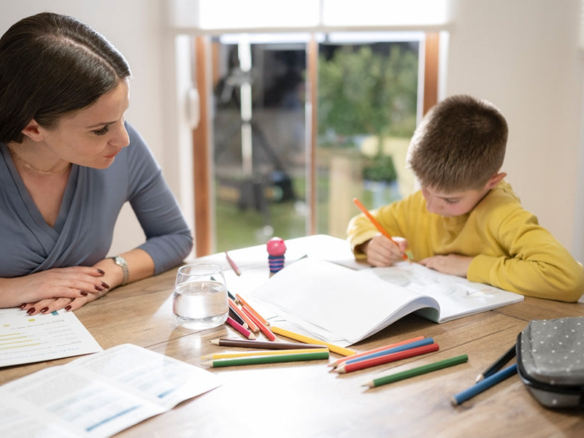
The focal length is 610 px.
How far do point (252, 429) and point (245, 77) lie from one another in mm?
2321

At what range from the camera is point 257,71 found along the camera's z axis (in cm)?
286

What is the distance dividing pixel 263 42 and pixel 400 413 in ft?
7.28

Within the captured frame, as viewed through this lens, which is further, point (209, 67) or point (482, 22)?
point (209, 67)

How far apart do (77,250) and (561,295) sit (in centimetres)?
100

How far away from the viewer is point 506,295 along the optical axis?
119cm

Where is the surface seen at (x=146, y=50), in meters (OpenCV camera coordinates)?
(-0.57, -0.66, 2.42)

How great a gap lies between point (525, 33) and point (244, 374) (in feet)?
5.95

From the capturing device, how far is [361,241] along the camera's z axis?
148 centimetres

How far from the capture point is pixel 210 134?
9.00 feet

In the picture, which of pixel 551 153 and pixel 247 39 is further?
pixel 247 39

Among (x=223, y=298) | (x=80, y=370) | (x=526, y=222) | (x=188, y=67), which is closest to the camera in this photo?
(x=80, y=370)

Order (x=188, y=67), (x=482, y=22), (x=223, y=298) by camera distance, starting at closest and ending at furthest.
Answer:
1. (x=223, y=298)
2. (x=482, y=22)
3. (x=188, y=67)

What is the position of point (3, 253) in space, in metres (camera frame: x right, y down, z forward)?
(-0.57, 0.07, 1.22)

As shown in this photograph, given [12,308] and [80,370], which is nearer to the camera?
[80,370]

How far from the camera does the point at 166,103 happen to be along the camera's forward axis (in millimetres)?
2537

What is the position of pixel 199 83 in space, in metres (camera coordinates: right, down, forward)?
(-0.40, -0.59, 2.67)

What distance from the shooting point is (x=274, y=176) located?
10.2 feet

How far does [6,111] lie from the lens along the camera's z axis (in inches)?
46.5

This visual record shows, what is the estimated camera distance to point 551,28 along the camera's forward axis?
2.15 meters

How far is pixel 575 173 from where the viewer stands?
218cm

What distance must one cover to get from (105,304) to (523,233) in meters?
0.87

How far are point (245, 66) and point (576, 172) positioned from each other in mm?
1480
